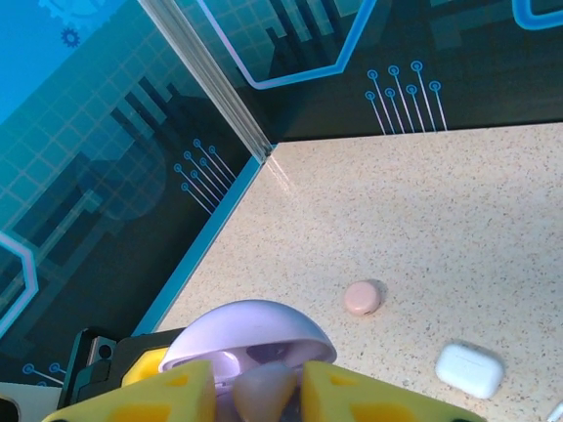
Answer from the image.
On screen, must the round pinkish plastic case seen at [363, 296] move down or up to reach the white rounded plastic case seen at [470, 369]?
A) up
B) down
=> B
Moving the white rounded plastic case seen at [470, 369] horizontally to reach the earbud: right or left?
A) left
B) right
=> A
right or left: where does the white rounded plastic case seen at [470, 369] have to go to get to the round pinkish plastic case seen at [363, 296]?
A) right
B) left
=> B
